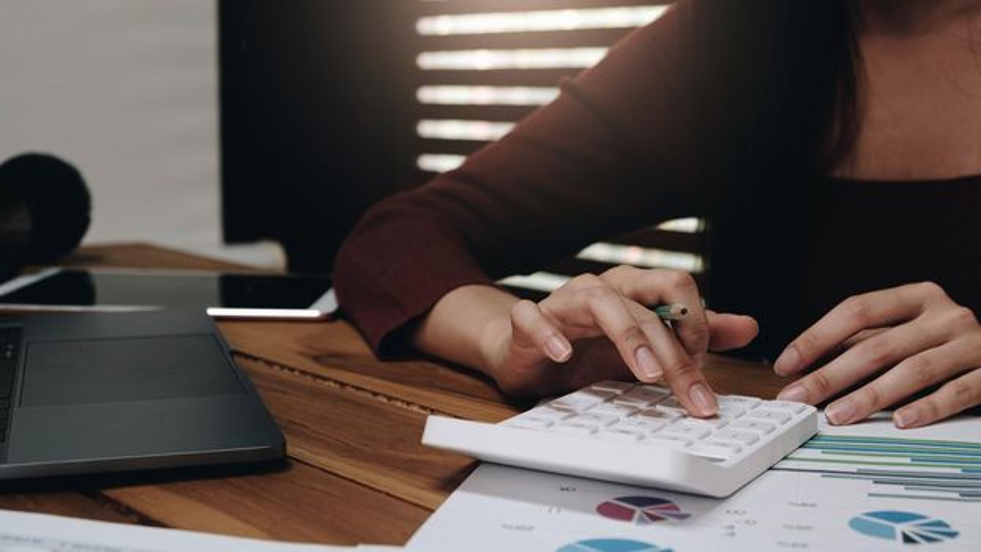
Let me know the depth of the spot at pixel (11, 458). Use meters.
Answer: About 0.738 m.
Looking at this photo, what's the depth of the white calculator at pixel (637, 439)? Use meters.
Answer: That's 0.745 m.
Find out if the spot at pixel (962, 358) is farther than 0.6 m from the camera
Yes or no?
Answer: Yes
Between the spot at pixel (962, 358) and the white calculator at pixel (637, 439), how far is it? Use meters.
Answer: Estimated: 0.247 m.
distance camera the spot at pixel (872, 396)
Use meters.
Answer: Maybe 0.850 m.
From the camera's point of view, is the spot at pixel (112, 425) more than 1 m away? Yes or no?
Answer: No
